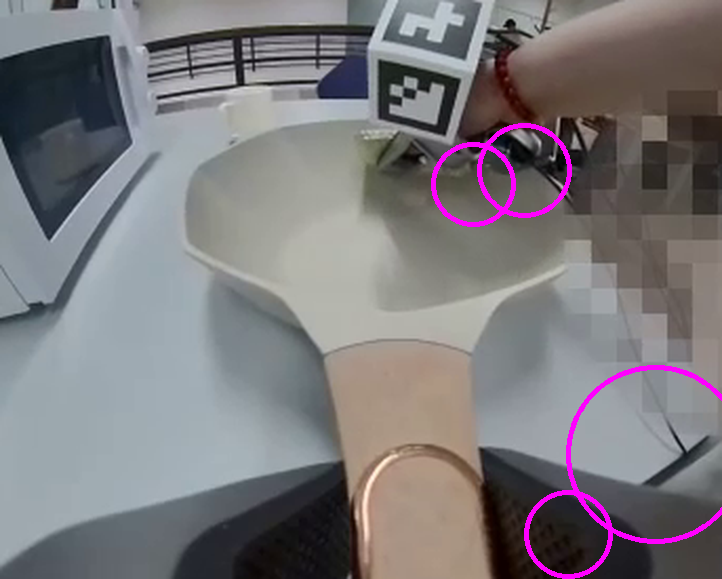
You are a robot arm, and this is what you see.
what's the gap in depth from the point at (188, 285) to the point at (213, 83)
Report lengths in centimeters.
approximately 272.3 centimetres
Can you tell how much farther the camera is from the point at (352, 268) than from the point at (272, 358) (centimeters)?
approximately 7.2 centimetres
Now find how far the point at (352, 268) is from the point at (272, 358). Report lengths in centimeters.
approximately 11.2 centimetres
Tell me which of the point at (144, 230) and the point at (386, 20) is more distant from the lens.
the point at (144, 230)
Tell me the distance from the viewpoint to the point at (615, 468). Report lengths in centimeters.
approximately 14.9 centimetres
